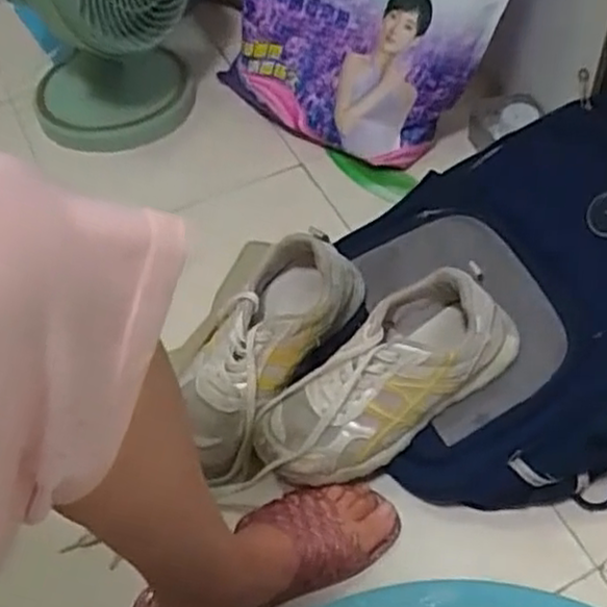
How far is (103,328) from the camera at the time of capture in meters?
0.32

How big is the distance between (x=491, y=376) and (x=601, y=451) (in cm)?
12.3

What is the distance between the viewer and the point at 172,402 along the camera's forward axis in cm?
43.5

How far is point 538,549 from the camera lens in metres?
0.62

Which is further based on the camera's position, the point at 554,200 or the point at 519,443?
the point at 554,200

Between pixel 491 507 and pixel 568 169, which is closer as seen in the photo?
pixel 491 507

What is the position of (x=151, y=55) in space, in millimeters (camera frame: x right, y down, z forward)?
(-205, -338, 1054)

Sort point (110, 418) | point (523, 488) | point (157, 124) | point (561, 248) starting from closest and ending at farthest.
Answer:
point (110, 418) < point (523, 488) < point (561, 248) < point (157, 124)

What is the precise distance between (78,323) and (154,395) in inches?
4.93

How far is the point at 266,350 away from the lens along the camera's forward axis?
2.151 feet

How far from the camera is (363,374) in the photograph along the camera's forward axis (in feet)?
2.05

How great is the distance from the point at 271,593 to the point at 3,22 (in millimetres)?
1001

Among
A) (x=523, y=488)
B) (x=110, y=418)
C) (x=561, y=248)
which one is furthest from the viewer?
(x=561, y=248)

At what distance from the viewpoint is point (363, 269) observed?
764mm

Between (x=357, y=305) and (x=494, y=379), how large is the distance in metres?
0.16

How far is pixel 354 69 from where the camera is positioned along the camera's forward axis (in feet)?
2.97

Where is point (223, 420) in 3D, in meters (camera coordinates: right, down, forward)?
(-0.071, 0.106, 0.665)

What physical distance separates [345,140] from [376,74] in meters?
0.09

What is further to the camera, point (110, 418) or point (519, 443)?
point (519, 443)

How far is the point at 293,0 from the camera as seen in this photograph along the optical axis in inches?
35.64

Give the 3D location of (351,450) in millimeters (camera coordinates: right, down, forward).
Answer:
(42, 126, 622)

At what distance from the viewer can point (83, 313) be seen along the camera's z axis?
0.31 meters

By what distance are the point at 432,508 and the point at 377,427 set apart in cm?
10.5
